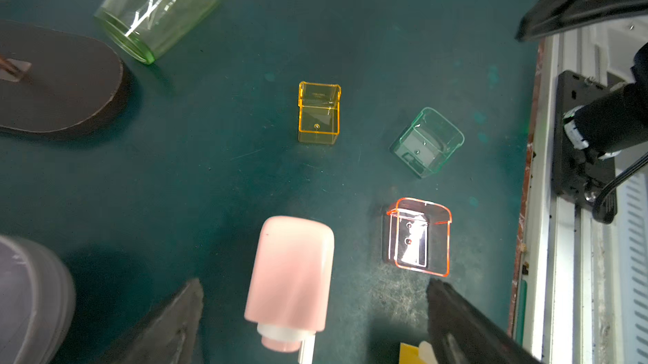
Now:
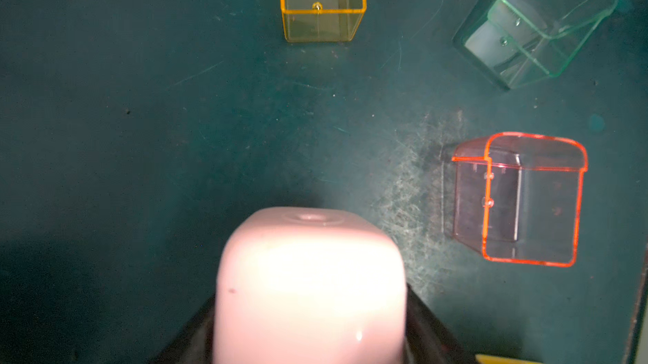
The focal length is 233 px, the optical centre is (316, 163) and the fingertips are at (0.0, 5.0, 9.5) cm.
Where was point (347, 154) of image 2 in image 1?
[327, 204]
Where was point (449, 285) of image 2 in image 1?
[385, 293]
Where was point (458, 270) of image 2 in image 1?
[390, 283]
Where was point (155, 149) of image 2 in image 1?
[220, 190]
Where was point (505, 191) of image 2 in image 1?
[418, 236]
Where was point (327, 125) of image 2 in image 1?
[317, 187]
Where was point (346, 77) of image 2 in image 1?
[329, 162]
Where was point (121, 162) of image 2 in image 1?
[200, 195]
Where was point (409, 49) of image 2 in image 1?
[365, 151]
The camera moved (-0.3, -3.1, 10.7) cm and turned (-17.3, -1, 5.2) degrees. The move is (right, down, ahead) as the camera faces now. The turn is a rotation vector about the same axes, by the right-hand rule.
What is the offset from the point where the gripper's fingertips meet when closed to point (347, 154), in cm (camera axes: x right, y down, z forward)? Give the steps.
Same point in image 1: (327, 204)
Lens distortion: small, but non-square pixels can throw off triangulation
Depth: about 14.2 cm
Right of the camera = (x - centre x) * depth / focal length = (347 - 316) * 14.2 / 233 = 1.9 cm
Down from the camera = (y - centre y) * depth / focal length = (154 - 163) * 14.2 / 233 = -0.5 cm
From the fingertips = (right, down, depth) - fingertips = (1.9, -0.5, 14.2) - (0.0, 5.0, 9.5) = (1.9, -5.5, 4.7) cm
Would the fingertips close on that exact spot? no
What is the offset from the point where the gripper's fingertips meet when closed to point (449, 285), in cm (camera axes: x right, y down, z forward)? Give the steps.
Same point in image 1: (385, 293)
Lens distortion: small
With the camera's turn undone = (385, 293) rotated by (17.3, 1, -5.2) degrees = (389, 206)
Parallax in y = 206 - 285 = -79 px
Pixels from centre = 206 - 163 = 43 px
Depth = (focal length * move down - pixels from centre * move ahead) / parallax = (233 * (-3.1) - 43 * 10.7) / (-79) = (-722.3 - 460.1) / (-79) = -1182.4 / (-79) = 15.0 cm
Right of the camera: about 8.6 cm
Down from the camera: about 7.4 cm
From the fingertips = (right, down, depth) - fingertips = (8.6, 7.4, 15.0) - (0.0, 5.0, 9.5) = (8.6, 2.4, 5.5) cm
Would the fingertips close on that exact spot? no
